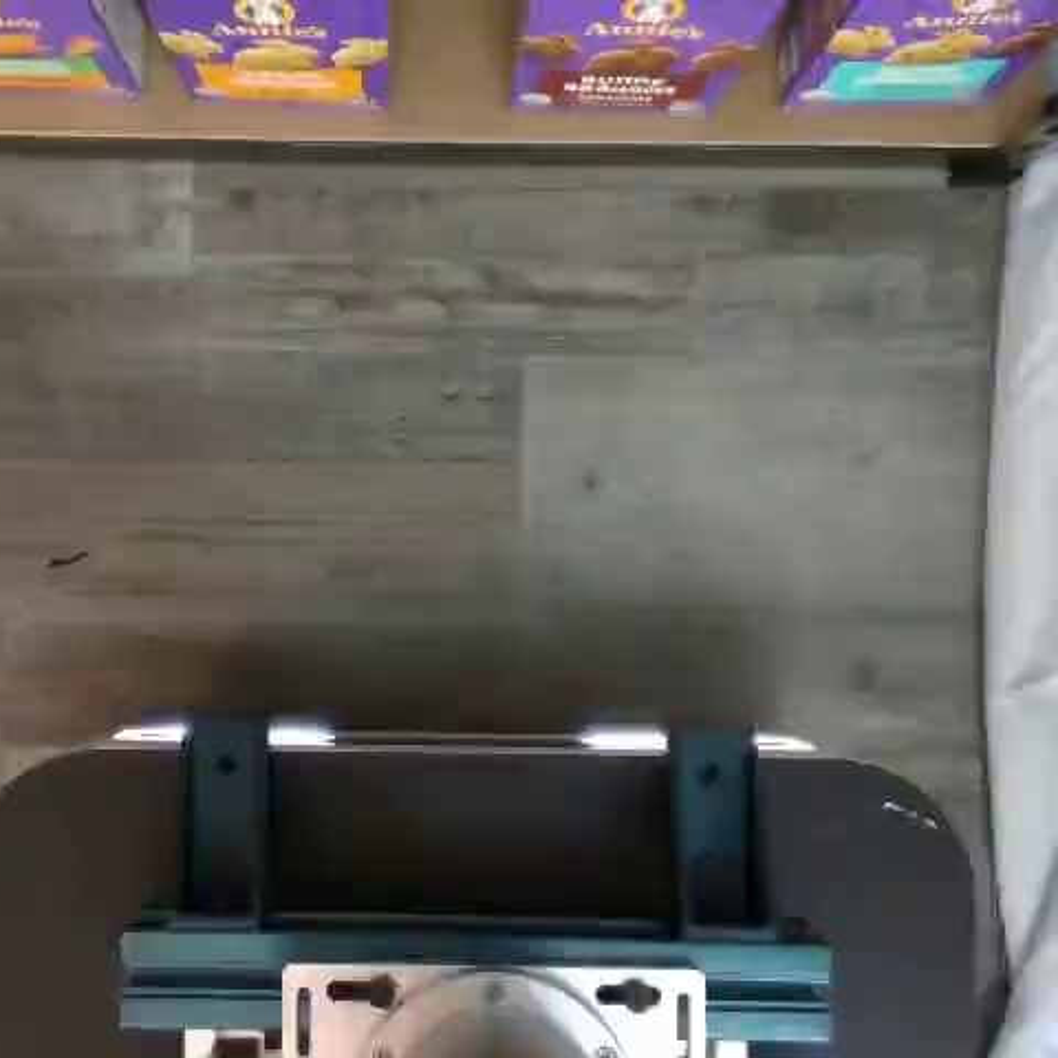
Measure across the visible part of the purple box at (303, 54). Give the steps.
Actual span ~ 13.6 cm
Endpoints: (170, 54), (389, 54)
Span in the image = 389 - 170 = 219 px
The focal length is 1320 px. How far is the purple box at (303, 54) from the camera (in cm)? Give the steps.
Distance = focal length * actual span / span in the image = 1320 * 13.6 / 219 = 82.0 cm
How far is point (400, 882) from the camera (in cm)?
65.9
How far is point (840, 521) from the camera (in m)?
0.987
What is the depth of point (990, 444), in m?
0.985
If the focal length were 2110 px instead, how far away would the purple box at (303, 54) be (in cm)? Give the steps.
Distance = focal length * actual span / span in the image = 2110 * 13.6 / 219 = 131.0 cm
